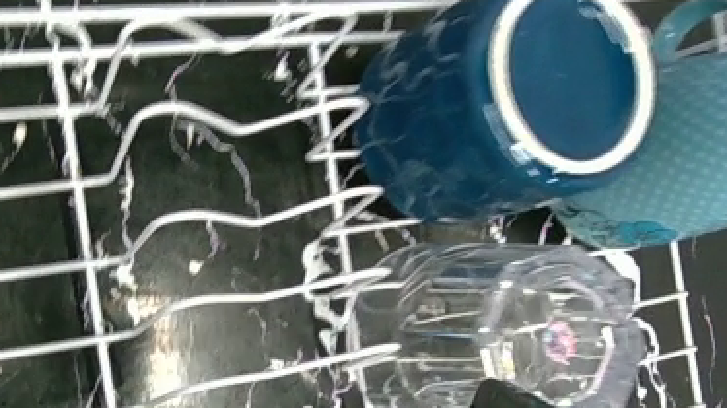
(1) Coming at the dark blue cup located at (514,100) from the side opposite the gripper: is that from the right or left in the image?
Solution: right
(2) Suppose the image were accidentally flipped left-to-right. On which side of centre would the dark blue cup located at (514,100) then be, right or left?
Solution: left
